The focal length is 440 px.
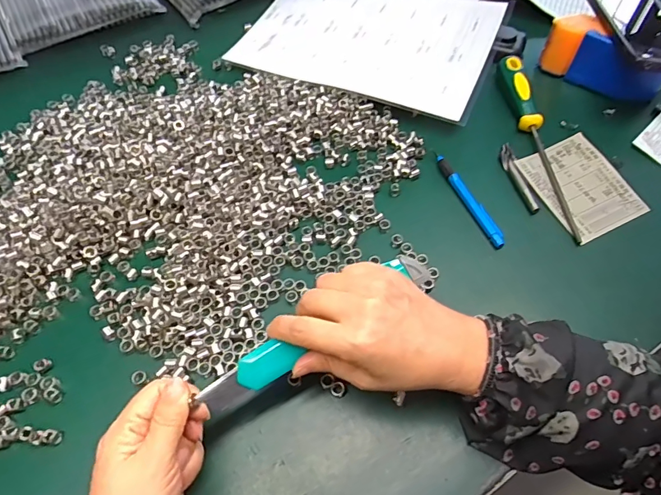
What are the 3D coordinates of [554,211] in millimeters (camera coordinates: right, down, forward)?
(221, -36, 417)

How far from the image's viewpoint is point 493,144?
472 mm

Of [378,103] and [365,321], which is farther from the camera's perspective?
[378,103]

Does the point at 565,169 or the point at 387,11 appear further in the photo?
the point at 387,11

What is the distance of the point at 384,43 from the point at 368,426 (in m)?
0.442

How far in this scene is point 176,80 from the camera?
21.65 inches

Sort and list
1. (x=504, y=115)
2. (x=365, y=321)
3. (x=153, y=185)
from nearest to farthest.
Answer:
(x=365, y=321)
(x=153, y=185)
(x=504, y=115)

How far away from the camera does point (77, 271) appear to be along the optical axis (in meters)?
0.414

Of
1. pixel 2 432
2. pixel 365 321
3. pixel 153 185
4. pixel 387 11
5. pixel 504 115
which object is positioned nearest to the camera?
pixel 365 321

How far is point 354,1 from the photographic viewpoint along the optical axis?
1.973 feet

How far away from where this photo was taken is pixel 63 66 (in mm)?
580

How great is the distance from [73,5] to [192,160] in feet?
1.171

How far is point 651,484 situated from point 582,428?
0.183ft

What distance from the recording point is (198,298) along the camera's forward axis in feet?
1.261

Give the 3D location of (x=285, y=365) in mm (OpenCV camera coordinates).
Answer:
(-30, 80, 301)

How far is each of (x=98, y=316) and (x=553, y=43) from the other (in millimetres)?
567

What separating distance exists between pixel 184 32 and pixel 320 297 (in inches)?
19.36

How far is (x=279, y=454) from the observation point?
0.325 m

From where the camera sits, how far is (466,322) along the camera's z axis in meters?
0.300

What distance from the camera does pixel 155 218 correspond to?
431mm

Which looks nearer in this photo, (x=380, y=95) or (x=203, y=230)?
(x=203, y=230)

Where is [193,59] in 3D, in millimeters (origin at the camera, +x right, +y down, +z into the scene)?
(-170, -237, 572)

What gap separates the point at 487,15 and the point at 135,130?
1.450ft
